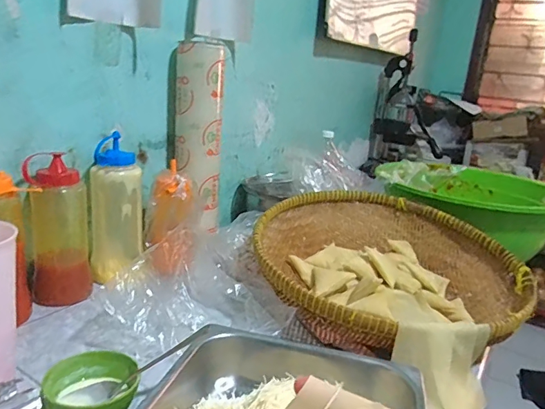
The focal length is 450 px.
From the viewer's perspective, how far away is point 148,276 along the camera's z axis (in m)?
0.605

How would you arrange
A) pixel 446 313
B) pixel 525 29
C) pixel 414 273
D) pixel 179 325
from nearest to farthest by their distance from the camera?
pixel 179 325
pixel 446 313
pixel 414 273
pixel 525 29

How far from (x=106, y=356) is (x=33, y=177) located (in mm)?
291

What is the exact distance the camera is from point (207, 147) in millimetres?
857

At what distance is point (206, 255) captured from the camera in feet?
2.463

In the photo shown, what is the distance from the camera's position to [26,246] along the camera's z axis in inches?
25.69

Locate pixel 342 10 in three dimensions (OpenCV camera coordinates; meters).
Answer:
(0.218, -0.599, 1.380)

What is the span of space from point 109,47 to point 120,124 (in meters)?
0.128

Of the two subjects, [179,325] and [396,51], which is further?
[396,51]

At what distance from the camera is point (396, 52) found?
179.8cm

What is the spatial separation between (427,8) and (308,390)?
240.5 cm

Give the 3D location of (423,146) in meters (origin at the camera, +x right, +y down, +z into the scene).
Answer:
(0.676, -0.258, 1.994)

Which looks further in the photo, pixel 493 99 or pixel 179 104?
pixel 493 99

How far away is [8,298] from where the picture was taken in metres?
0.440

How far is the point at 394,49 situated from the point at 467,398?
1.567 m

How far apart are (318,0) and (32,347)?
1145 mm

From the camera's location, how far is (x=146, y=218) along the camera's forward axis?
2.560ft

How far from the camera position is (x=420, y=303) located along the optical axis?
676mm

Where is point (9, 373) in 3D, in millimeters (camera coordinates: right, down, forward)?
(-259, 166, 439)

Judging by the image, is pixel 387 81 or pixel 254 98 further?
pixel 387 81

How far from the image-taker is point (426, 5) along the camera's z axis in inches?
88.47

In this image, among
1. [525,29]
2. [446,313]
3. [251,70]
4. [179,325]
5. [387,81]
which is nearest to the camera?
[179,325]

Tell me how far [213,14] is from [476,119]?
1.978m
